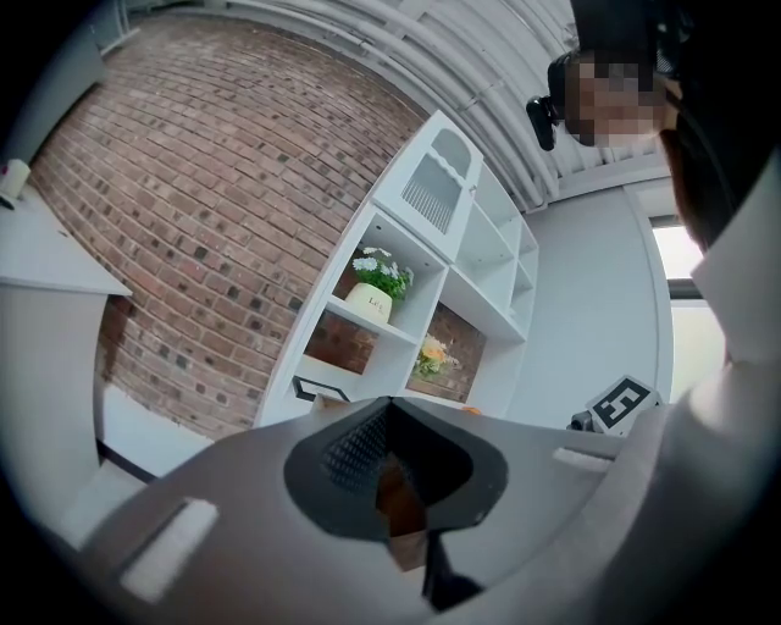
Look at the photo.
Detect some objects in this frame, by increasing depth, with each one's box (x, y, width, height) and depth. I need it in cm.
potted white flower plant: [345, 247, 69, 75]; 48.7 cm
white shelf cabinet: [256, 112, 282, 314]; 52.2 cm
yellow flower bouquet: [414, 334, 45, 44]; 54.4 cm

